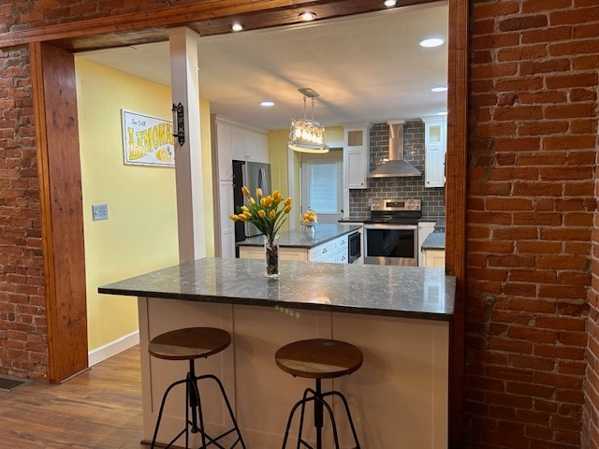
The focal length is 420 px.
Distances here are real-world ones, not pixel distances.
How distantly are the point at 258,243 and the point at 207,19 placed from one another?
2226 millimetres

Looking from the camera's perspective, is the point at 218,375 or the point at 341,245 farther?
the point at 341,245

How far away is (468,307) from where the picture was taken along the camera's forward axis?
2.10 m

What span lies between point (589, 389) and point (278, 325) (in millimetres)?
1423

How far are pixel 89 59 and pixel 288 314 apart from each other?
2.62 meters

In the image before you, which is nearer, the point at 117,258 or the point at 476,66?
the point at 476,66

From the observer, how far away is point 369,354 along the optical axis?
1903 mm

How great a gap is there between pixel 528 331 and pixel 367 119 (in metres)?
4.73

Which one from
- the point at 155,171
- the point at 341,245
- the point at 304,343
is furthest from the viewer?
the point at 341,245

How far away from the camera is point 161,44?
9.20 feet

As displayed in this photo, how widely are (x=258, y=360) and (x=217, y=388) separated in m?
0.29

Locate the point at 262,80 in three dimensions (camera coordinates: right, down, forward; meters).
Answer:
(-0.34, -1.32, 3.89)

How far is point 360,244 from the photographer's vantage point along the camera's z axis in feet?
20.5

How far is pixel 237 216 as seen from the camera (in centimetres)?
227

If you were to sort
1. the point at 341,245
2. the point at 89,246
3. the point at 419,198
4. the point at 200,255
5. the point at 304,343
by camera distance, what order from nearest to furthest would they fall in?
1. the point at 304,343
2. the point at 200,255
3. the point at 89,246
4. the point at 341,245
5. the point at 419,198

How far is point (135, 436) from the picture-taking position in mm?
2334

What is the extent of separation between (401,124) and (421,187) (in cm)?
101

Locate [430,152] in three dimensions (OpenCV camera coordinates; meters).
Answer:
(1.91, -1.05, 6.16)

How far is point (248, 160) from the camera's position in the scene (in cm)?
644

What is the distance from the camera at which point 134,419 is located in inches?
98.7

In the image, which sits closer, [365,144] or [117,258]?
[117,258]

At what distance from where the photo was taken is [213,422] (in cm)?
218

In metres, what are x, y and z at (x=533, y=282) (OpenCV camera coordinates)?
(1.10, 0.27, 2.00)
